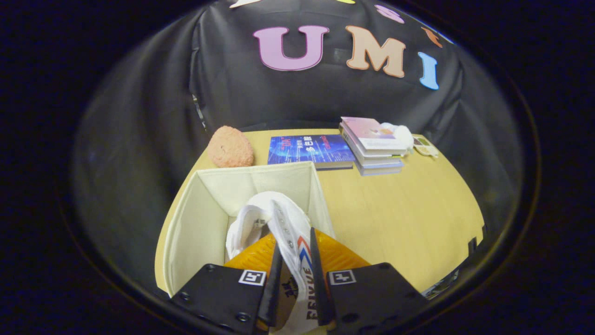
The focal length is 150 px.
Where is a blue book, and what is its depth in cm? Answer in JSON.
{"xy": [309, 150], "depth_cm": 46.8}
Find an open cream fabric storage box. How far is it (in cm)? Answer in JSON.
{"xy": [195, 223], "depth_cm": 18.1}
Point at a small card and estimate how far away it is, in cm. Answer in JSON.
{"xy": [425, 148], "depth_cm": 54.7}
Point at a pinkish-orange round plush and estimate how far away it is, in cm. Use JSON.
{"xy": [230, 148], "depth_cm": 40.3}
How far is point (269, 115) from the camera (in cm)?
68.2
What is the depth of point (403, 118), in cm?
67.8
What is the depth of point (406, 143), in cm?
44.8
